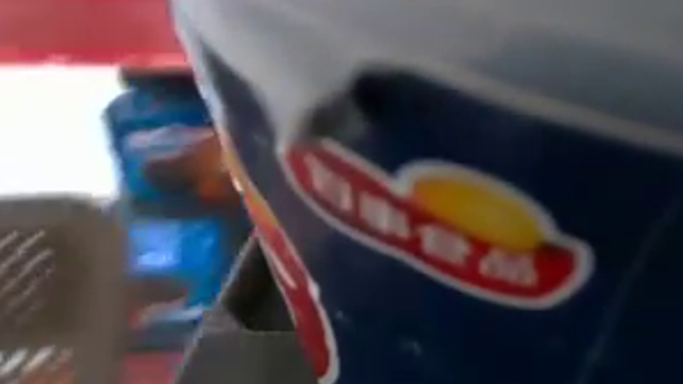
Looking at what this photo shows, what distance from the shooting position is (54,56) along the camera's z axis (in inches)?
15.19

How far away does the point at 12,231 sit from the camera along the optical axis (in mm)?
367

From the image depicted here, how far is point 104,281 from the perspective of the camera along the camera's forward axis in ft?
1.22

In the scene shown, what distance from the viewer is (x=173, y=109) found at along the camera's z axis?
2.361 feet

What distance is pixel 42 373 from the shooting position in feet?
1.23

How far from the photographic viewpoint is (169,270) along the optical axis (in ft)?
2.22

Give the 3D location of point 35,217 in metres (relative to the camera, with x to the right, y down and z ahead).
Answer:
(-0.135, 0.011, 0.365)

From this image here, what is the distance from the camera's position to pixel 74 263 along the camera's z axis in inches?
14.70

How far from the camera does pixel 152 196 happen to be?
0.76 m

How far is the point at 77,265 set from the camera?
37.3 cm
